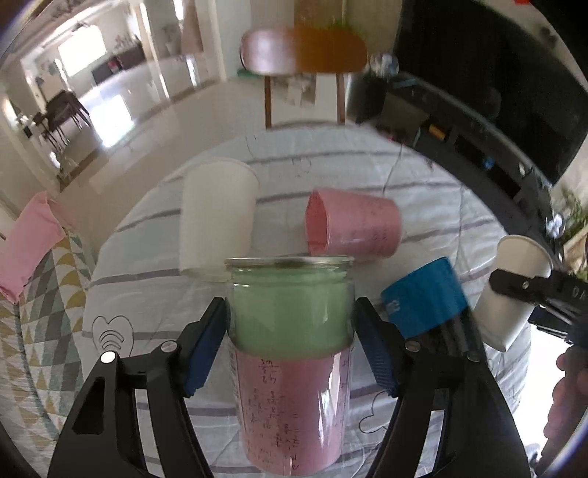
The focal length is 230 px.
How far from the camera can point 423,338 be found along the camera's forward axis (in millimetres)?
129

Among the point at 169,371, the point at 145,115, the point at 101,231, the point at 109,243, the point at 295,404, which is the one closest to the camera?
the point at 169,371

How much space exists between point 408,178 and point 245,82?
2525 mm

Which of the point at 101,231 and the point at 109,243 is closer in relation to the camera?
the point at 109,243

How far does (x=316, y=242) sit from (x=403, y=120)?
183.0cm

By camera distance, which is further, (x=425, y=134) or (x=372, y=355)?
(x=425, y=134)

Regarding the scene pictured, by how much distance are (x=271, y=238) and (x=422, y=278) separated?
5.38 inches

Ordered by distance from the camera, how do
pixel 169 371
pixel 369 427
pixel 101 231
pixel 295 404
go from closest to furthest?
pixel 169 371
pixel 295 404
pixel 369 427
pixel 101 231

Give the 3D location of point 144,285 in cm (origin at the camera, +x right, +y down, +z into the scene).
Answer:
(-14.4, 4.2, 18.8)

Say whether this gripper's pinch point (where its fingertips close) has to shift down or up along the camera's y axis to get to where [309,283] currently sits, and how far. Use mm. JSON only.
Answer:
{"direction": "up", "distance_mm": 19}

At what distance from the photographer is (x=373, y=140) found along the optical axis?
0.293 metres

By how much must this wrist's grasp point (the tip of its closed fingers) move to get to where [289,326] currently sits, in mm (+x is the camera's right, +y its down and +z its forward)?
(0, 0, -42)

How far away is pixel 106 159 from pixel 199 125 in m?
1.012

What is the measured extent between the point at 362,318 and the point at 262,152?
0.243 metres

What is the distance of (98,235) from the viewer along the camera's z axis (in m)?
1.104

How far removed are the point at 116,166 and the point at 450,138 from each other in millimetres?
2533

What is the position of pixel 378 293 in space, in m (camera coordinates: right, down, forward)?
(0.079, 0.045, 0.187)

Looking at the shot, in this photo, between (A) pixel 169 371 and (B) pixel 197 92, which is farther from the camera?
(B) pixel 197 92

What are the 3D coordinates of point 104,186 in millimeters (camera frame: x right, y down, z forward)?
(-1499, -455, 1338)

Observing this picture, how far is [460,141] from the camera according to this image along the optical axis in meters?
1.013

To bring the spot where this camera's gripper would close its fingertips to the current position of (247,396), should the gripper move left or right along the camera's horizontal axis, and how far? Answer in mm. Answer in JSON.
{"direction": "left", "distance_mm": 21}

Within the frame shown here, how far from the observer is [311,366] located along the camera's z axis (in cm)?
8.9

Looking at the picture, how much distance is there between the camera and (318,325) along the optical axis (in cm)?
9.1

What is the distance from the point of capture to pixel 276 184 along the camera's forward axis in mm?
246

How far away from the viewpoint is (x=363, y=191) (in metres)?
0.243

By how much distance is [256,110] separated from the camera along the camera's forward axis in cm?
166.1

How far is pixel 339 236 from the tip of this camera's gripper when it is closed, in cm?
6.0
